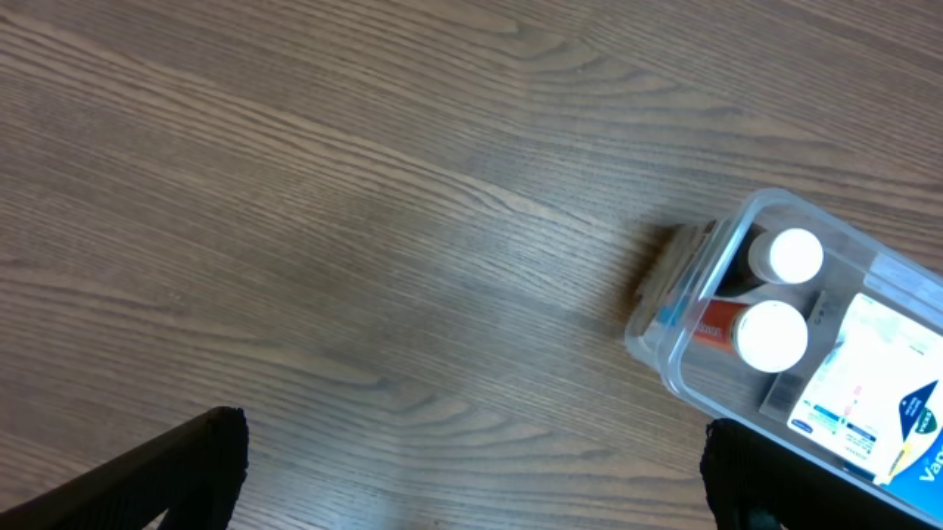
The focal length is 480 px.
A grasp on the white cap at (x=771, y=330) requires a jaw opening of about 3.5 centimeters.
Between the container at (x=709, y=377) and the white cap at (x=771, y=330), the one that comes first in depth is the white cap.
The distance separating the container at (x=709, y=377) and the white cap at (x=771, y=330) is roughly 16.0 centimeters.
